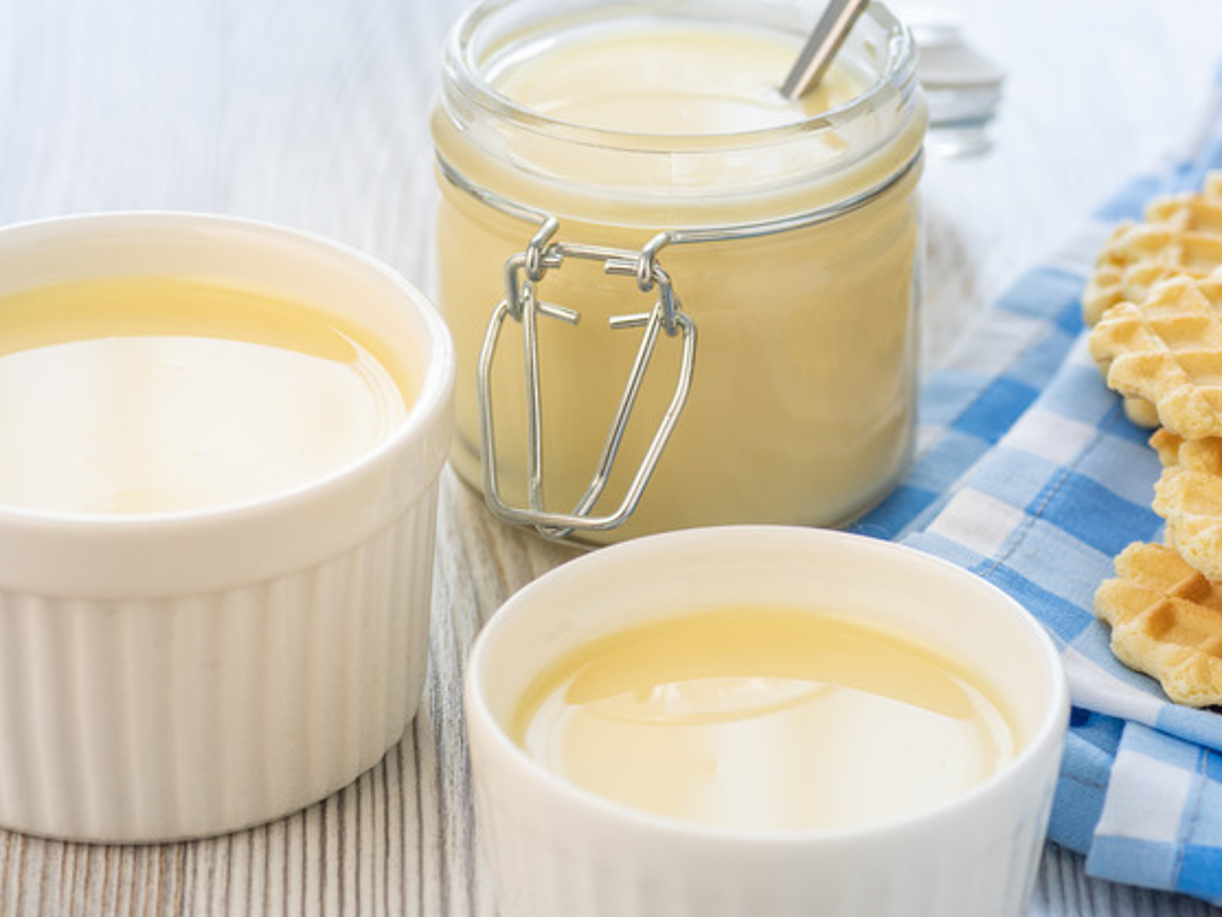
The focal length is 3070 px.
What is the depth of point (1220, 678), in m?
0.453
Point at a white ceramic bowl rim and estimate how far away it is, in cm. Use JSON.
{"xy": [126, 523], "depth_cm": 40.9}
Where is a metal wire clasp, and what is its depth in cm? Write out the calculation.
Location: (527, 317)
Edges: (556, 536), (602, 246)
Size in pixels = √((602 − 556)² + (536 − 246)²) = 294 px
Actual size ≈ 4.5 cm
Depth = focal length × actual size / size in pixels = 3070 × 4.5 / 294 = 47.0 cm
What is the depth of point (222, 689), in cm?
42.7
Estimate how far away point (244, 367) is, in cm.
46.1
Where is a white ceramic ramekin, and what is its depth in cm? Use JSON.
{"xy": [134, 599], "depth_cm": 41.5}
